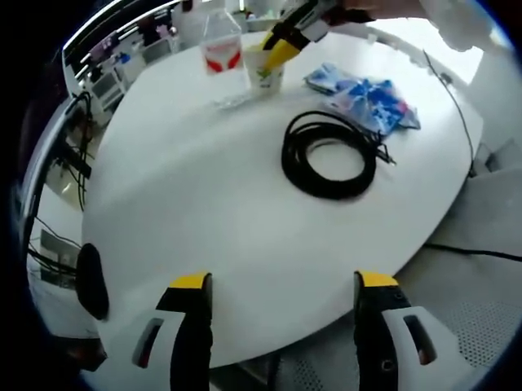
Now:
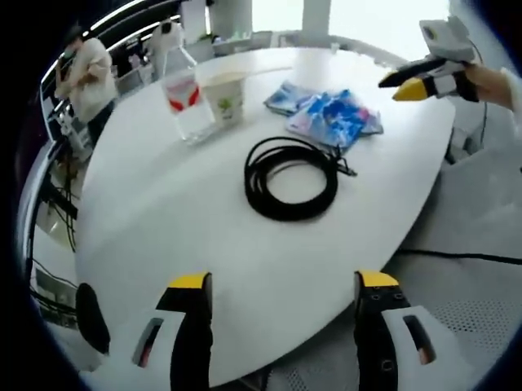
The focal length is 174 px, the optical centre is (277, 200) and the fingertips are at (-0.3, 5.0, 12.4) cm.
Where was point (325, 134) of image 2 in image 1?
[365, 118]
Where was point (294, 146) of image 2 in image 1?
[335, 124]
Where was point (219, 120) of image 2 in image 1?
[256, 89]
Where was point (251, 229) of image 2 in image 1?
[280, 203]
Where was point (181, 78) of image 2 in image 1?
[223, 40]
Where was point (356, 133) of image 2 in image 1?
[395, 123]
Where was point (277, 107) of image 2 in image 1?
[317, 85]
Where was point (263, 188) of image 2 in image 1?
[301, 160]
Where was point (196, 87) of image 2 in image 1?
[237, 51]
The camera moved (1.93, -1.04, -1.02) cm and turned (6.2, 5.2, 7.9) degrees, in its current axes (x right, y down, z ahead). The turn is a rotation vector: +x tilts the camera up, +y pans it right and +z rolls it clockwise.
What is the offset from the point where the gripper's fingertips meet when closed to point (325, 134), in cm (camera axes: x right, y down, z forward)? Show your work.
In image 1: (365, 118)
Lens distortion: too large to triangulate
Estimated depth ≈ 21.8 cm
Right of the camera ≈ 6.4 cm
Down from the camera ≈ -9.1 cm
From the fingertips = (right, down, depth) - fingertips = (6.4, -9.1, 21.8) - (-0.3, 5.0, 12.4) = (6.7, -14.1, 9.4) cm
Would the fingertips close on that exact spot? no
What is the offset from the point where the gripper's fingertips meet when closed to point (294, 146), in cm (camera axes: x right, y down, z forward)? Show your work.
In image 1: (335, 124)
Lens distortion: too large to triangulate
Estimated depth ≈ 21.6 cm
Right of the camera ≈ 2.1 cm
Down from the camera ≈ -7.1 cm
From the fingertips = (right, down, depth) - fingertips = (2.1, -7.1, 21.6) - (-0.3, 5.0, 12.4) = (2.4, -12.1, 9.2) cm
Would the fingertips close on that exact spot? no
